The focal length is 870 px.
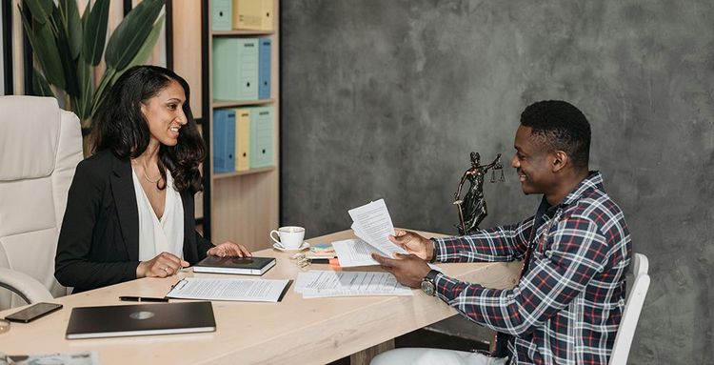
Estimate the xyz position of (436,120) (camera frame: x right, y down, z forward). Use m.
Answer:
(0.37, -0.29, 4.08)

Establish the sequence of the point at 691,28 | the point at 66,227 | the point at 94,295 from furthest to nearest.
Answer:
the point at 691,28, the point at 66,227, the point at 94,295

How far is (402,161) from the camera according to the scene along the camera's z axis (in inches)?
167

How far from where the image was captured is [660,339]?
3.50m

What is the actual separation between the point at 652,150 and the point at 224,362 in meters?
2.27

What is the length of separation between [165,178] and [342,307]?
90 centimetres

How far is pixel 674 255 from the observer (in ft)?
11.2

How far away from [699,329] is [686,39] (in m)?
1.11

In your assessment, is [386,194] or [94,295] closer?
[94,295]

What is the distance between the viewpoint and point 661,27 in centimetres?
336

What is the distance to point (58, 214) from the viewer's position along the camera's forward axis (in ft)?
9.41

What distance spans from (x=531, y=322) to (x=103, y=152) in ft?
4.58

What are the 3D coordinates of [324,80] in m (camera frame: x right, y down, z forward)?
(-0.17, -0.53, 4.52)

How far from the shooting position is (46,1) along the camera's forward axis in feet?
10.9

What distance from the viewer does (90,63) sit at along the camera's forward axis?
3543 mm

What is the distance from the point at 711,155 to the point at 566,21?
31.6 inches

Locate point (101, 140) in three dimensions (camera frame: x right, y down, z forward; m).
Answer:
(-0.79, -0.13, 2.69)

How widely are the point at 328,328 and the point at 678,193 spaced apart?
1.91 metres

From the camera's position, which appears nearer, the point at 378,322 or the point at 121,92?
the point at 378,322

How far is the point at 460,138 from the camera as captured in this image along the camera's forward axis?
4004 millimetres

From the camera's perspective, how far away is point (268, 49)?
4.51 meters

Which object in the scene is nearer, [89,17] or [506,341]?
[506,341]

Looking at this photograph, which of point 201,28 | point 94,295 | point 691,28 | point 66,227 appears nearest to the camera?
point 94,295
